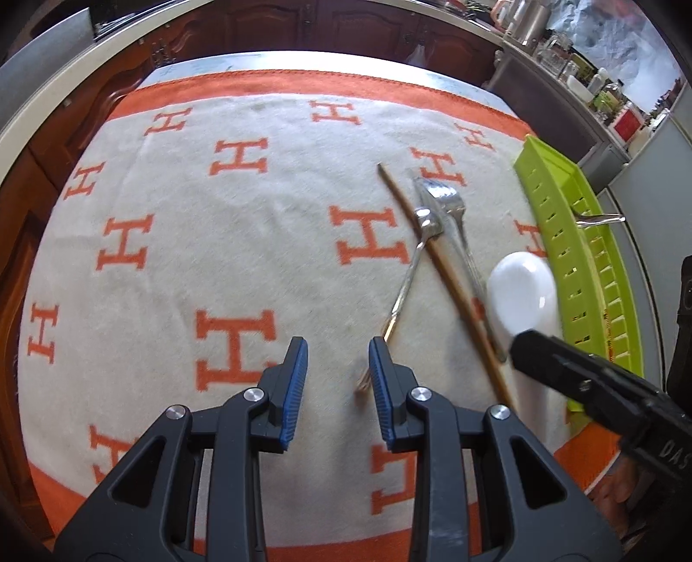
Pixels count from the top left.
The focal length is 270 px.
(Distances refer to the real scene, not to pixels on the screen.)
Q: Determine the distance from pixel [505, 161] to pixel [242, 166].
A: 288 mm
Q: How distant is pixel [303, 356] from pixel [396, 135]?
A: 217 mm
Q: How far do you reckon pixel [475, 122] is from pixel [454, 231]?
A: 220 mm
